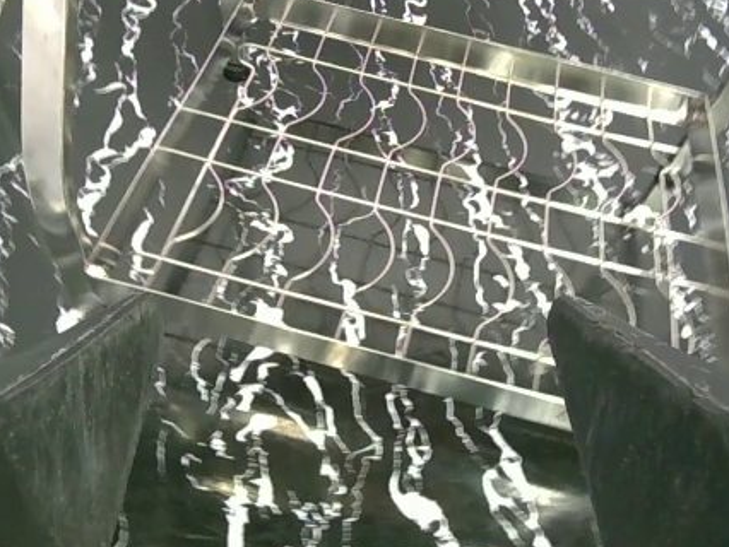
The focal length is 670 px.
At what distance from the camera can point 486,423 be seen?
1.361 ft

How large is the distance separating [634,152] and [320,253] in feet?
0.959

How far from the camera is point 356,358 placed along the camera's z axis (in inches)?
15.85

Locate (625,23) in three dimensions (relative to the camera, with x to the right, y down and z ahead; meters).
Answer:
(0.271, -0.260, 0.671)

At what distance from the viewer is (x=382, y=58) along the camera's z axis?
0.594 metres

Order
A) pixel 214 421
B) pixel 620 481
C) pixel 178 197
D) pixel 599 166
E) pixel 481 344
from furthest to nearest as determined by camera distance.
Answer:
pixel 599 166, pixel 178 197, pixel 481 344, pixel 214 421, pixel 620 481

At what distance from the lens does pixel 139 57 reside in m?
0.559

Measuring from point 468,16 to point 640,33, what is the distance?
181 millimetres

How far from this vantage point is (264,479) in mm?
381

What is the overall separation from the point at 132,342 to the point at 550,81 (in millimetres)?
553

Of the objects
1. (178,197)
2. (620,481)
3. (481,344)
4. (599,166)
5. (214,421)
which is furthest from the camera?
(599,166)

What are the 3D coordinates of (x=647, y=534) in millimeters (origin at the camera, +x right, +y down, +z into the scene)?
(44, 40, 104)

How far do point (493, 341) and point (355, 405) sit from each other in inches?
4.12

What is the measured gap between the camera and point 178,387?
405mm

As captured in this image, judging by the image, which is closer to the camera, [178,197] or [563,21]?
[178,197]

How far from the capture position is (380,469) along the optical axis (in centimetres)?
39.3

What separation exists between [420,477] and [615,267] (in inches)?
8.70

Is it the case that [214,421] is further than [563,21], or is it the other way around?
[563,21]

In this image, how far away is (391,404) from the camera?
1.362 feet

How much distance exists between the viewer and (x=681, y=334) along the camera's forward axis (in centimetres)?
46.7

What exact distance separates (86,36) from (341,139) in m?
0.246

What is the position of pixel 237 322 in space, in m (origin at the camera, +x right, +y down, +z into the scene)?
(-0.069, 0.026, 0.365)
